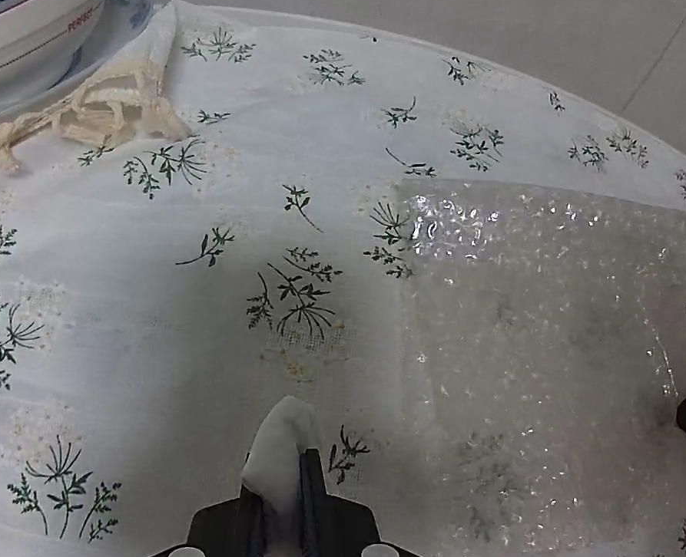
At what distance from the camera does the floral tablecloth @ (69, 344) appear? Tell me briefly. About 16.6 centimeters.
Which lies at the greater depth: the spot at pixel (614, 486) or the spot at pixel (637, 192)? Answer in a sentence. That's the spot at pixel (637, 192).
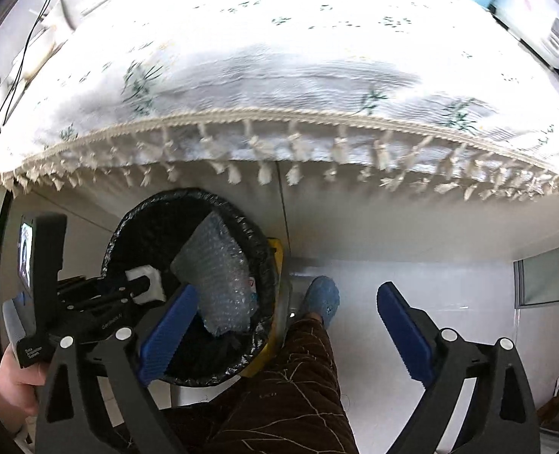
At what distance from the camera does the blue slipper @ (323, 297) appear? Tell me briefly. About 83.8 centimeters.
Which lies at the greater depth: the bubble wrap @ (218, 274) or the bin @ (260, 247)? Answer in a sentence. That's the bubble wrap.
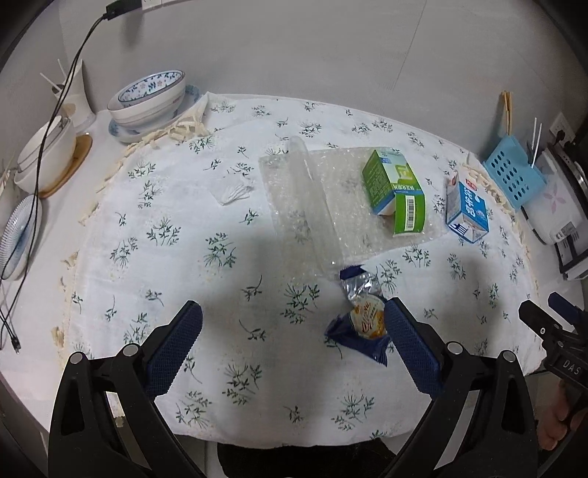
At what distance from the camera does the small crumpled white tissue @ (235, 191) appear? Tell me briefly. About 27.2 centimeters.
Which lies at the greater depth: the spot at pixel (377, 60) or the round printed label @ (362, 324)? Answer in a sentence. That's the spot at pixel (377, 60).
